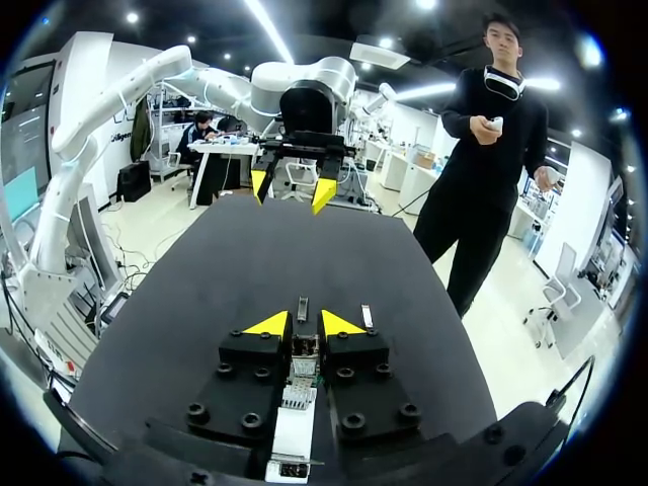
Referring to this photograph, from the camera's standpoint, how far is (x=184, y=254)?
43.4cm

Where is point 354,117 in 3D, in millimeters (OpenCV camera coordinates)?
(475, -1315, 2088)

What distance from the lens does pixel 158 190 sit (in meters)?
2.596

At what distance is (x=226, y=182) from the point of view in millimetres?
2258

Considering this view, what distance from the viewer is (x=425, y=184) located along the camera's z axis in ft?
8.845

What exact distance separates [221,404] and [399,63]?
3.906m

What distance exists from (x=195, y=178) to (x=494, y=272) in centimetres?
379.1

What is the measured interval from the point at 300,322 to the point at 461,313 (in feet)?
3.211

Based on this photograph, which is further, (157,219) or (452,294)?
(157,219)

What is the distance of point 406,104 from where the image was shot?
5123 millimetres

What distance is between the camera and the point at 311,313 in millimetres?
351

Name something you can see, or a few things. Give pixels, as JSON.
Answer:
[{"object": "holder", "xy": [295, 436]}]

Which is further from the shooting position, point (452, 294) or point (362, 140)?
point (362, 140)

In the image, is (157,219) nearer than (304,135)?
No

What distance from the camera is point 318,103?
0.226 m

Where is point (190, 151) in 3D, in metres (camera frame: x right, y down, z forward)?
(-1.635, -1.149, 2.400)

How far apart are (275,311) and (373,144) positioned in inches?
214.57

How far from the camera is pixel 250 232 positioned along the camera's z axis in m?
0.545
